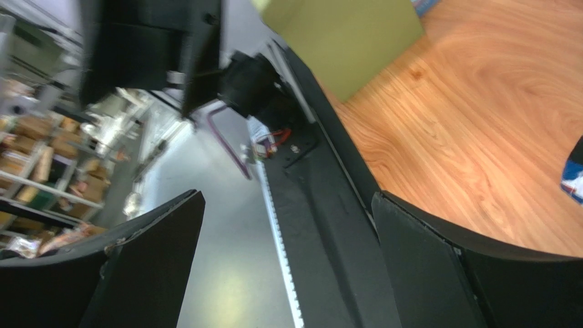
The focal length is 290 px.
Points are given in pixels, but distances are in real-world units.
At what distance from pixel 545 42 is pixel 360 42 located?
0.196 metres

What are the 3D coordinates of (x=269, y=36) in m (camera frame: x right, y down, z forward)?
(-0.046, -0.316, 0.730)

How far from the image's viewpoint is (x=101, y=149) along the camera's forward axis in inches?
49.21

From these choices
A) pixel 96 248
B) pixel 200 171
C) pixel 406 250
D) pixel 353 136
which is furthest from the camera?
pixel 200 171

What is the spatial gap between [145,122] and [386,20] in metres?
1.077

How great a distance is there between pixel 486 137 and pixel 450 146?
0.109 ft

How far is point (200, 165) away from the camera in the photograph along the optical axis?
67.3cm

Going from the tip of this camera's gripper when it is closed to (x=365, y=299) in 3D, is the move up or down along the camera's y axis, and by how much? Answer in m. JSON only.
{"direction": "down", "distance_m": 0.118}

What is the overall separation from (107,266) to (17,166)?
454.0 centimetres

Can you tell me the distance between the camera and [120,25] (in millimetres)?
224

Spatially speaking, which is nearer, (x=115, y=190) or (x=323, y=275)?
(x=323, y=275)

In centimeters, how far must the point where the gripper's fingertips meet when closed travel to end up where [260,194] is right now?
33.3

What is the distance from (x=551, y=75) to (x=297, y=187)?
0.996ft

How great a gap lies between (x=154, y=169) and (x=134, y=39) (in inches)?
27.07

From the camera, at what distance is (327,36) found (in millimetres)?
377

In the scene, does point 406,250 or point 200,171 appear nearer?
point 406,250

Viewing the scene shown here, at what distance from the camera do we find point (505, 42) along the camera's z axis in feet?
1.061

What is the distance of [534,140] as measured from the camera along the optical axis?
0.850 feet

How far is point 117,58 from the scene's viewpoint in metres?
0.233

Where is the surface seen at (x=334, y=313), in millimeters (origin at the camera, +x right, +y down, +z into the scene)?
(48, 156, 302)

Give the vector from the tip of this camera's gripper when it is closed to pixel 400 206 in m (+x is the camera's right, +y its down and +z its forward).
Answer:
(0.045, 0.000, -0.035)

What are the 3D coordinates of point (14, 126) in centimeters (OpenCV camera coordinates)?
(-338.0, -44.7, 359.4)

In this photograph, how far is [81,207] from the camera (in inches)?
150.29

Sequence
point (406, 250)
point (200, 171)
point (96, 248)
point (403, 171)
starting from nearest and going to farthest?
point (96, 248)
point (406, 250)
point (403, 171)
point (200, 171)

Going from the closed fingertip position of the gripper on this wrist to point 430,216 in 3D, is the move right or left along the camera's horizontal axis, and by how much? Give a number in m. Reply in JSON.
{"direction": "right", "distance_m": 0.052}

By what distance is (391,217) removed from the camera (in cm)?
12.3

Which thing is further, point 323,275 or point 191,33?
point 323,275
